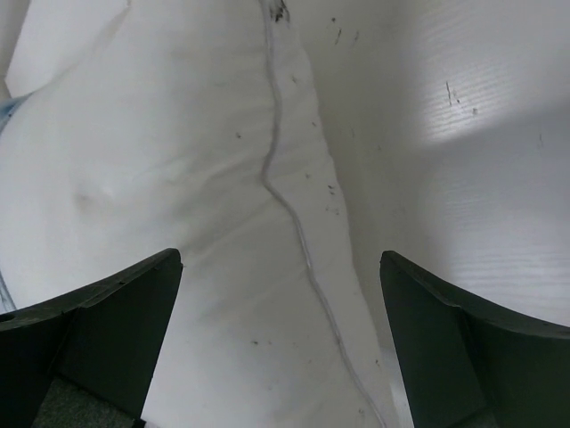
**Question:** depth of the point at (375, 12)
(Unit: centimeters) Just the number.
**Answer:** 22.0

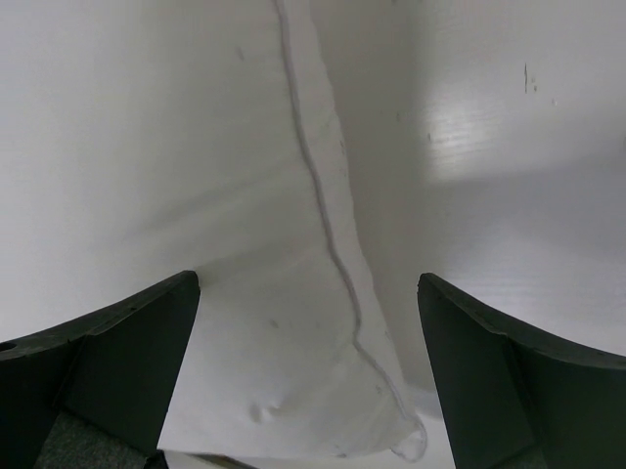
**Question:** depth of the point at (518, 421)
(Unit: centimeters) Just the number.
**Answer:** 7.4

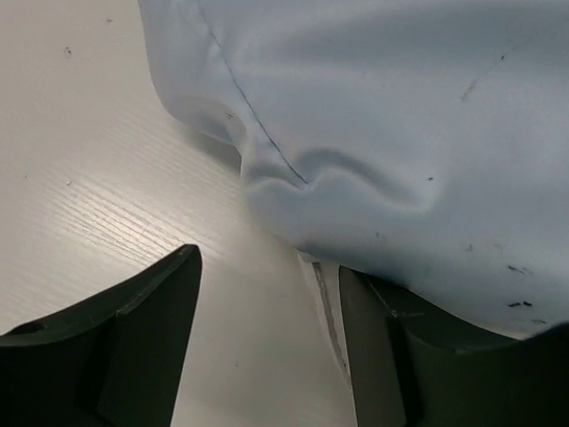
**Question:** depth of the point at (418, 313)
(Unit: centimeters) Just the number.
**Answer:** 8.8

